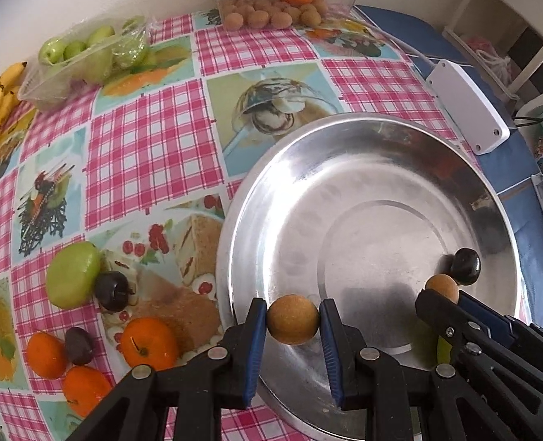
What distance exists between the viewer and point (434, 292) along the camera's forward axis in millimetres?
121

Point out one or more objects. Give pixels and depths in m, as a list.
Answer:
- dark plum (466, 266): 0.149 m
- checked tablecloth (149, 146): 0.193 m
- big silver bowl (286, 204): 0.173 m
- green apple (73, 274): 0.128 m

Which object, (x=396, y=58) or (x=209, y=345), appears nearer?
(x=209, y=345)

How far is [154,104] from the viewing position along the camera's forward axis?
0.208 m

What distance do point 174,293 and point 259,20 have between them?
0.317 metres

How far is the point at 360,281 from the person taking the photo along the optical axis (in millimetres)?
164

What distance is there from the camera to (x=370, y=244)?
17.3 centimetres

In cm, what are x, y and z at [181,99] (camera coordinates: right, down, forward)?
(-8.6, -11.5, 21.1)

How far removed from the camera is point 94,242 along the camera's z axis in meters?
0.165

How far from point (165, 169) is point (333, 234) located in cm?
13.8

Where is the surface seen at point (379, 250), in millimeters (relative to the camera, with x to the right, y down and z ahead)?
(78, 21, 172)

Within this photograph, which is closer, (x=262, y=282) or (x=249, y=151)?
(x=262, y=282)

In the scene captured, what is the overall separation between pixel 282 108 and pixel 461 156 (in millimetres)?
162

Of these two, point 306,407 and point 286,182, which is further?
point 286,182

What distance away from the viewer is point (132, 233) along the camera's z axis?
0.169 meters

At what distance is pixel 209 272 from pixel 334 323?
9.7cm

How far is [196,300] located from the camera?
15.7 centimetres

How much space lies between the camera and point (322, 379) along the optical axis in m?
0.139
